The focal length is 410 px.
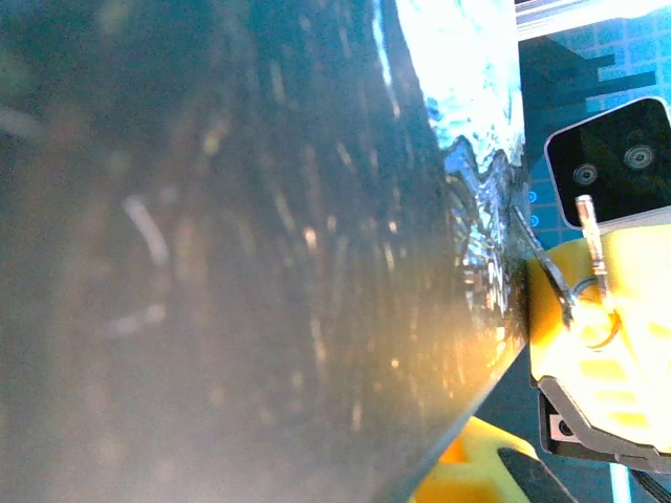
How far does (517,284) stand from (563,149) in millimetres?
97

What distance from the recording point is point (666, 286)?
7.7 cm

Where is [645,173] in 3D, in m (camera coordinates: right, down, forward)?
(0.116, -0.029, 0.151)

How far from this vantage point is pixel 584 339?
88 mm

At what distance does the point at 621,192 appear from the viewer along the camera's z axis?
0.510 ft

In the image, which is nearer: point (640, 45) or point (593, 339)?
point (593, 339)

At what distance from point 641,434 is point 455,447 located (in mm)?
75

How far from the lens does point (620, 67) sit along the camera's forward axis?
580 mm

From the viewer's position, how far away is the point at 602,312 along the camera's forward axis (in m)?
0.081

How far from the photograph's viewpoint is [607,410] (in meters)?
0.103

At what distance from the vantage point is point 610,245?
3.17 inches

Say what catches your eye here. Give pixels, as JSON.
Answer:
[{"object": "small key ring", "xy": [594, 330]}]

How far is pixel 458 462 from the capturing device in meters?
0.058

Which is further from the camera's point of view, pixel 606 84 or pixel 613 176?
pixel 606 84

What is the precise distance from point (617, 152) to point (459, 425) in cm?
14.3

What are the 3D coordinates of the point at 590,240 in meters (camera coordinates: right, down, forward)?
(0.052, -0.002, 0.083)
